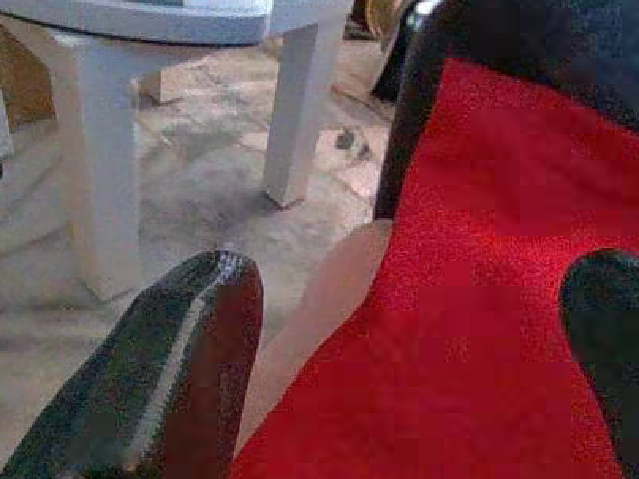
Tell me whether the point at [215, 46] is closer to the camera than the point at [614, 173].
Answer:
nope
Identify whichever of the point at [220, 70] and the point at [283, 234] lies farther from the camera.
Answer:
point at [220, 70]
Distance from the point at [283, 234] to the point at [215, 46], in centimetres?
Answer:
38.0
